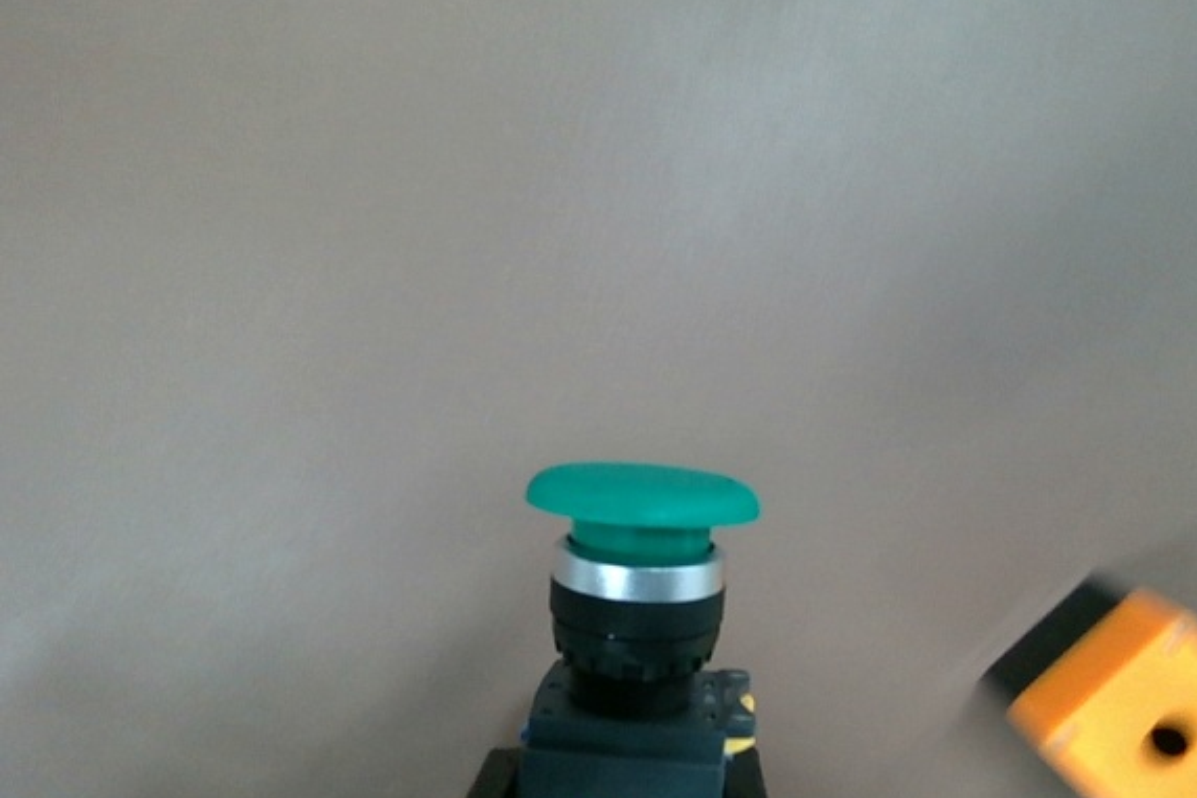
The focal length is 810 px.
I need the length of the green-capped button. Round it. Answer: 4 cm
